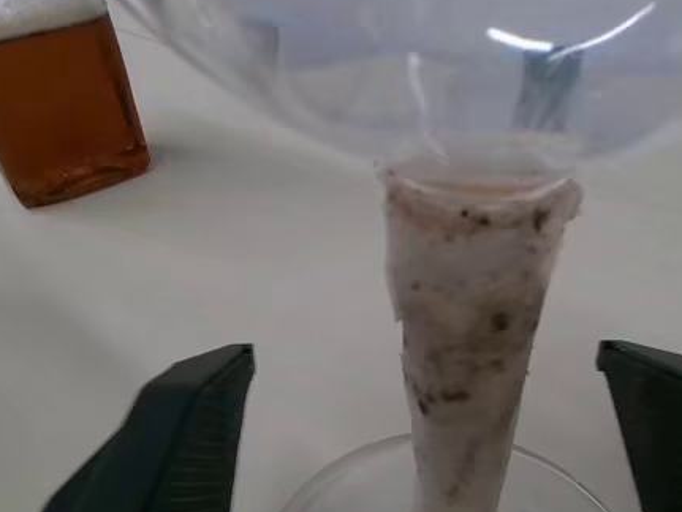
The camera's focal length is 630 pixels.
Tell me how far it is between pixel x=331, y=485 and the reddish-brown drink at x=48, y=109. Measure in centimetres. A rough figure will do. approximately 17 centimetres
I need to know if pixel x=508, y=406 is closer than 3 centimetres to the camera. no
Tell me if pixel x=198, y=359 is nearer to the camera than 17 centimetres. yes
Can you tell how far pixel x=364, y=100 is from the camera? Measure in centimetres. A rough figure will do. approximately 12 centimetres
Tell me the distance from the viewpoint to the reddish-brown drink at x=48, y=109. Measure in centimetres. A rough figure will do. approximately 23 centimetres
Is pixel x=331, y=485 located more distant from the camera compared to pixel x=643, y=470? yes
